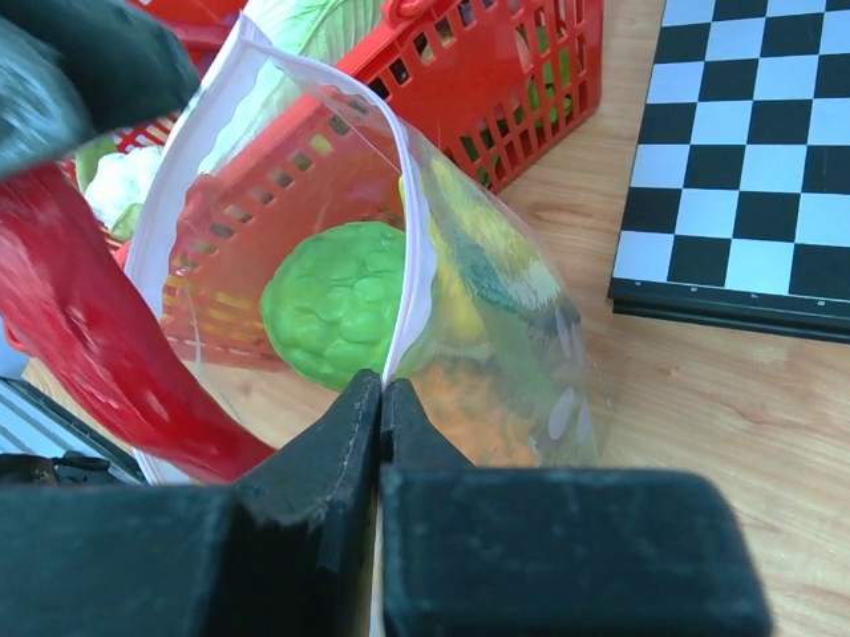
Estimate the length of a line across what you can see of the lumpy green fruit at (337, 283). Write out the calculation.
True size ≈ 7.2 cm
Opposite edges: (306, 378), (358, 221)
Size in pixels = √((358 − 306)² + (378 − 221)²) = 165 px
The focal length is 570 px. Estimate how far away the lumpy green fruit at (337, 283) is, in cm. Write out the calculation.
Depth = focal length × true size / size in pixels = 570 × 7.2 / 165 = 24.9 cm
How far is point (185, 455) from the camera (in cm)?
14.3
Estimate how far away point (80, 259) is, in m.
0.124
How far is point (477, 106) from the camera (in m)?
0.389
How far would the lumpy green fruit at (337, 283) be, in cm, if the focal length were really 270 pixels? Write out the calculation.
Depth = focal length × true size / size in pixels = 270 × 7.2 / 165 = 11.8 cm
